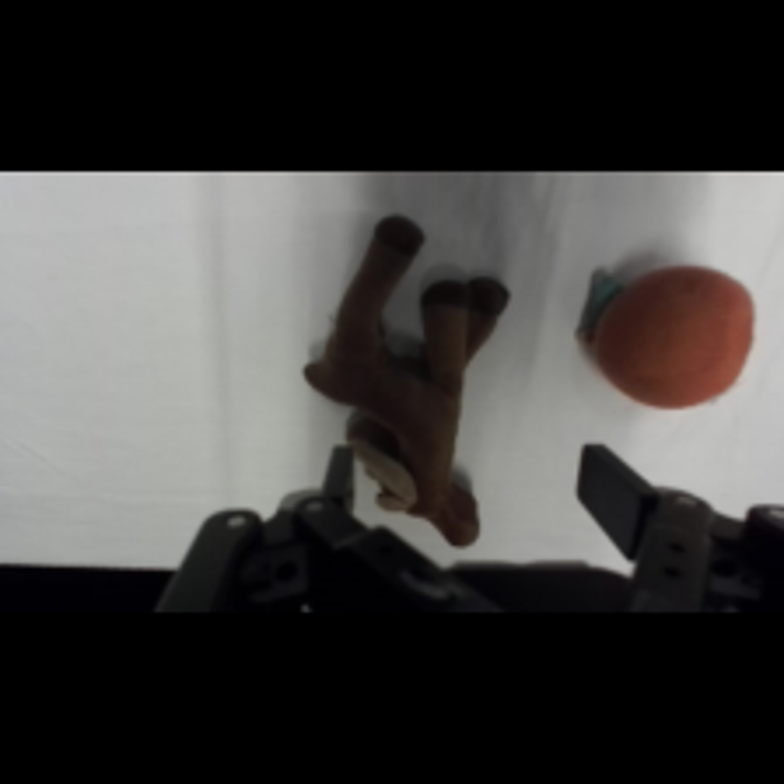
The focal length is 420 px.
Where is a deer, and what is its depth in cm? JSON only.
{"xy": [404, 390], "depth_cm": 28.6}
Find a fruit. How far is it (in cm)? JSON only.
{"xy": [673, 334], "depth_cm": 24.5}
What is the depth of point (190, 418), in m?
0.342
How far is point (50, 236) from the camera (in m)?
0.297
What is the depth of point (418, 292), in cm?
30.9
